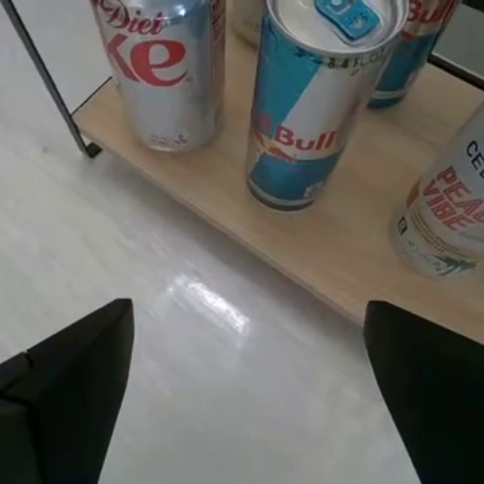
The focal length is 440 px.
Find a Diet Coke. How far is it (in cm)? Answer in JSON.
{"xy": [160, 67], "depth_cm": 21.7}
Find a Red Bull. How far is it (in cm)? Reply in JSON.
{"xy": [315, 108], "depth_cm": 17.9}
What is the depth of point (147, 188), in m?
0.34
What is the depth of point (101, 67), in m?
0.38
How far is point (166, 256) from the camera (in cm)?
31.3
